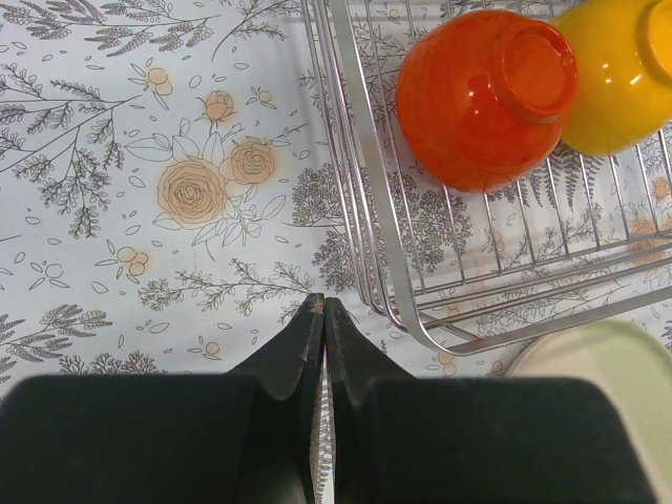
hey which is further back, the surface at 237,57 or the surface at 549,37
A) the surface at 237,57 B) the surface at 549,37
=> A) the surface at 237,57
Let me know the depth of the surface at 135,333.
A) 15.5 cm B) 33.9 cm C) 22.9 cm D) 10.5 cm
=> C) 22.9 cm
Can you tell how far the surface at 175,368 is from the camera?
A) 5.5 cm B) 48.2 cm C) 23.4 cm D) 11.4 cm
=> C) 23.4 cm
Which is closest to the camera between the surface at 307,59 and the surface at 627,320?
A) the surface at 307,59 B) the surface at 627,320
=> A) the surface at 307,59
